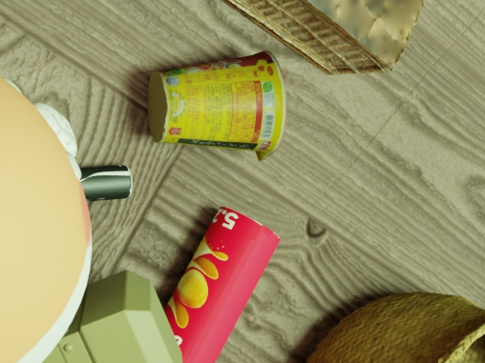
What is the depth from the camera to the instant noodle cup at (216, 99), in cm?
82.5
